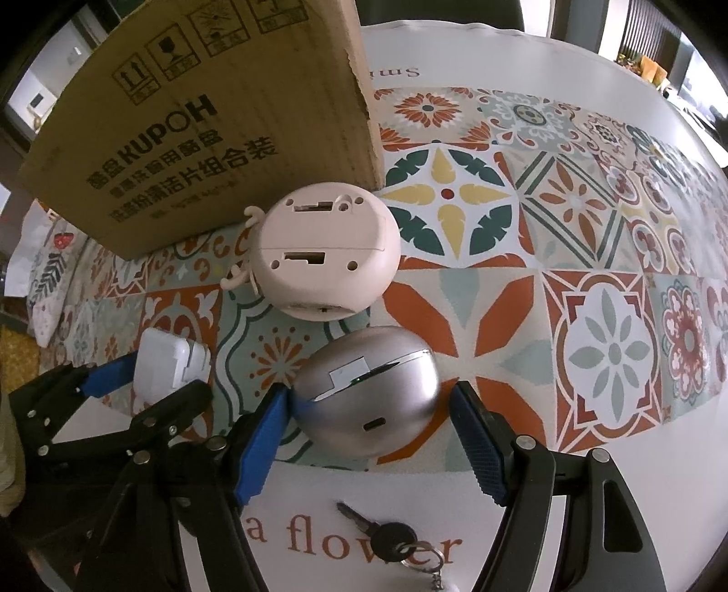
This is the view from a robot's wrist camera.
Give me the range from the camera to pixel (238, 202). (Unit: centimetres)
14.5 cm

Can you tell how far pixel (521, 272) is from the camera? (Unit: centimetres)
13.1 cm

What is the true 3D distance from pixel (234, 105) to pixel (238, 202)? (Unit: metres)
0.069 m

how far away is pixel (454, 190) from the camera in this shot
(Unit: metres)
0.152 m

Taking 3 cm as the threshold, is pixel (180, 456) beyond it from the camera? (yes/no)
yes

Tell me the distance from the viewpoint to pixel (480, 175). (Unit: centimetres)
15.2 cm

